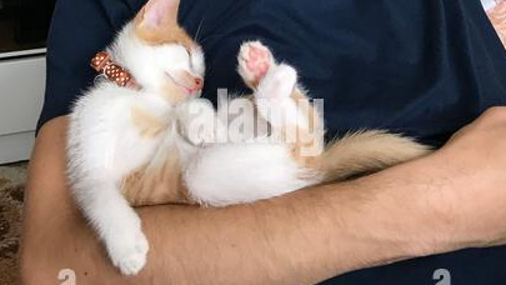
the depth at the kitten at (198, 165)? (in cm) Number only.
61.4
